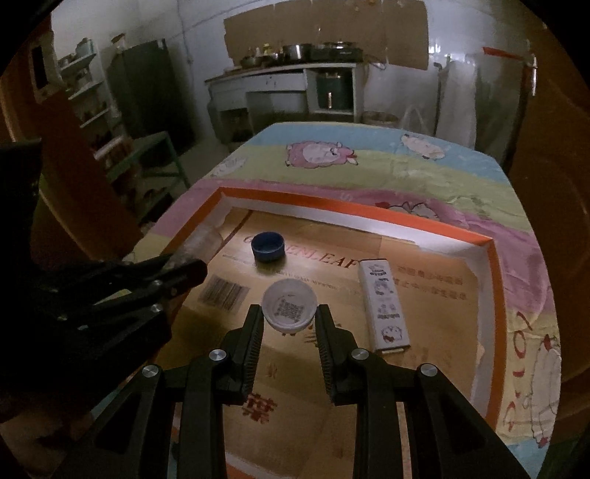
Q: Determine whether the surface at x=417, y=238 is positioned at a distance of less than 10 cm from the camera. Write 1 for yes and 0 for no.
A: 0
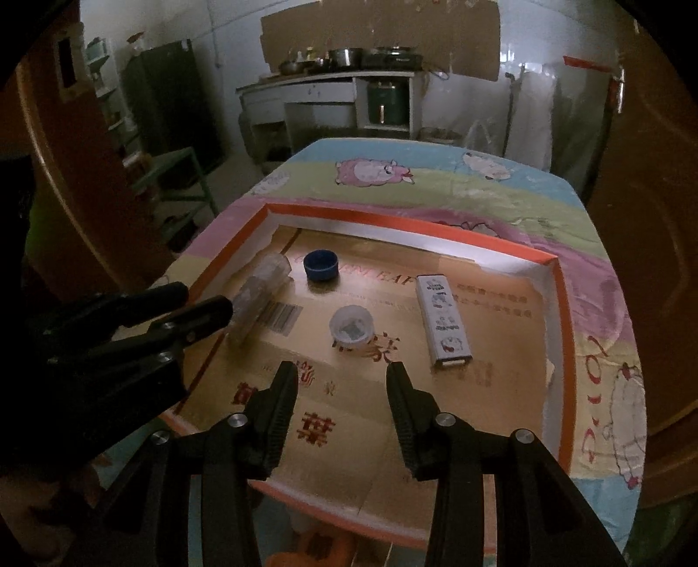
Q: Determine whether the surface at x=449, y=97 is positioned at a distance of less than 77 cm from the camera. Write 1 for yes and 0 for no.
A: 0
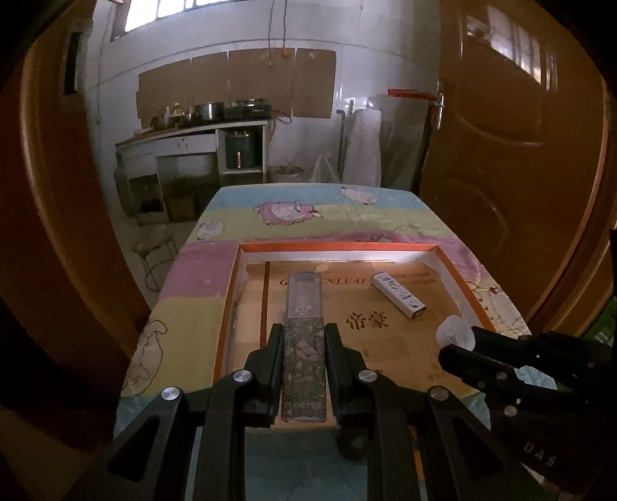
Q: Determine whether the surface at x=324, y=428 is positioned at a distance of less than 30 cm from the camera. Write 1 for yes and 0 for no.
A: 1
